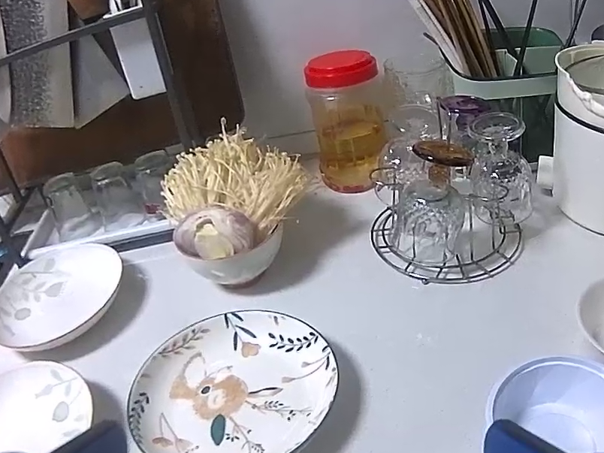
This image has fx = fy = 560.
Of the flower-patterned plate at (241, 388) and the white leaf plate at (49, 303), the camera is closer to the flower-patterned plate.
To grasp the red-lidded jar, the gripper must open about 8.8 centimeters.
